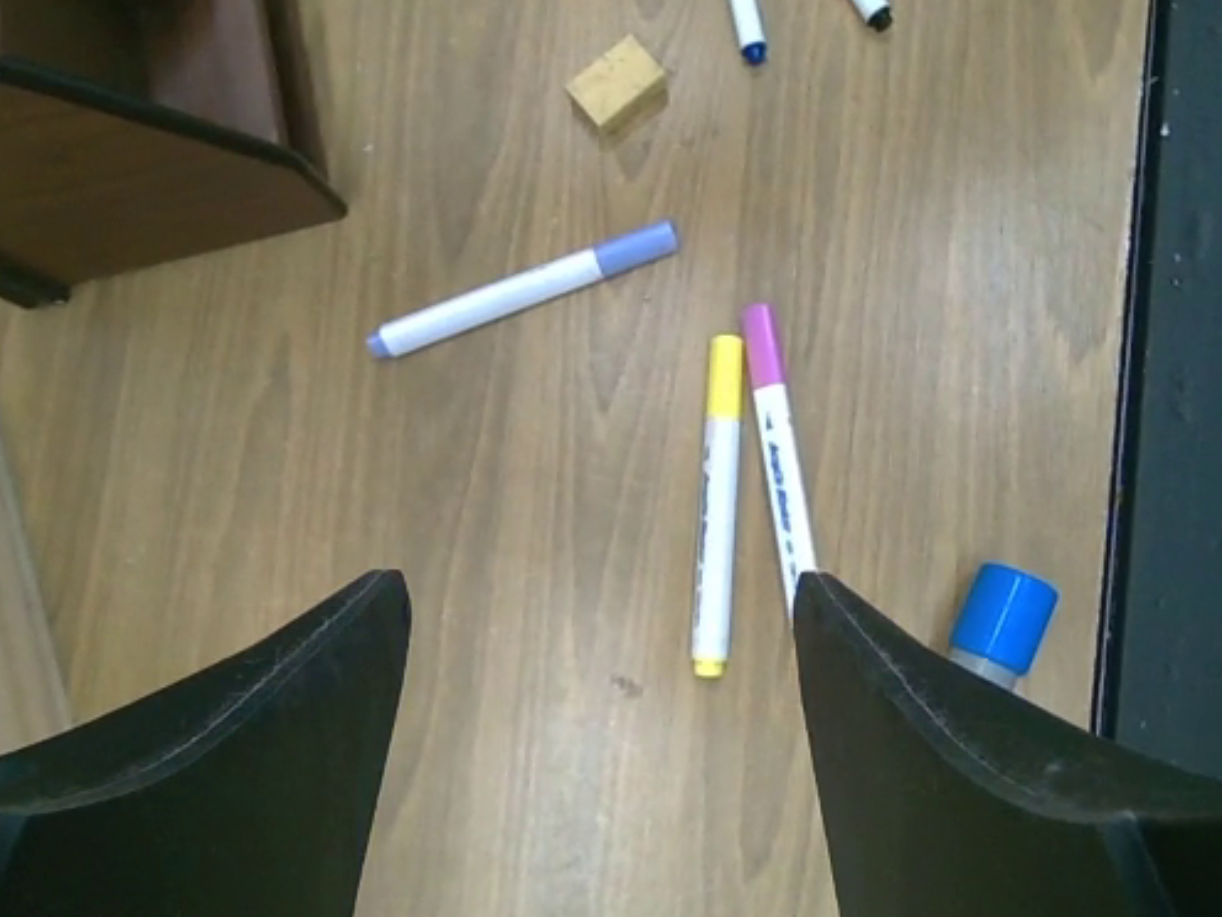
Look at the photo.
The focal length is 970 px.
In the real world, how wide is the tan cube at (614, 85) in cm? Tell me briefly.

Just about 3.5 centimeters.

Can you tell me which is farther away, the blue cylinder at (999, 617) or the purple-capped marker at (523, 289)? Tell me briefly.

The purple-capped marker, I'd say.

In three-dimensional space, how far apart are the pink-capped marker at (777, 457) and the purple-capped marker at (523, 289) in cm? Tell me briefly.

Around 11.4 centimeters, point to point.

